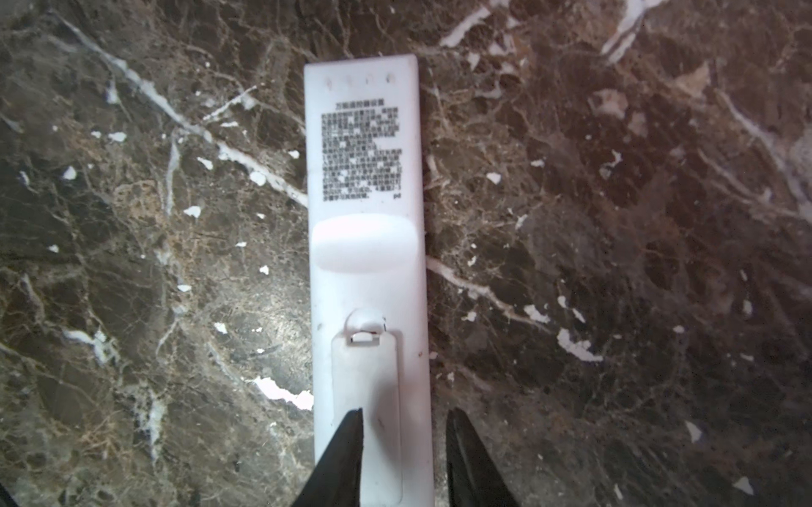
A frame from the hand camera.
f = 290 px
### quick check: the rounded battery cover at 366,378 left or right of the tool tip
Left.

